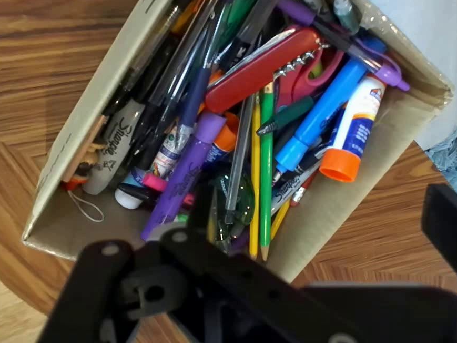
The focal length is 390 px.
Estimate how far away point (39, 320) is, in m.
1.546
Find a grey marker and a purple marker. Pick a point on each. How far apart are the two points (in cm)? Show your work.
Grey marker: at (112, 147), depth ≈ 26.8 cm
Purple marker: at (183, 177), depth ≈ 27.8 cm
Gap in the image plane ≈ 5.2 cm
Depth gap = 27.8 − 26.8 = 1.0 cm
Total distance = √(gap in the image plane² + depth gap²) = √(5.2² + 1.0²) = 5.3 cm
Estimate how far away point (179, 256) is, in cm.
10.6
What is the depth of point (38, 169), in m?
0.319
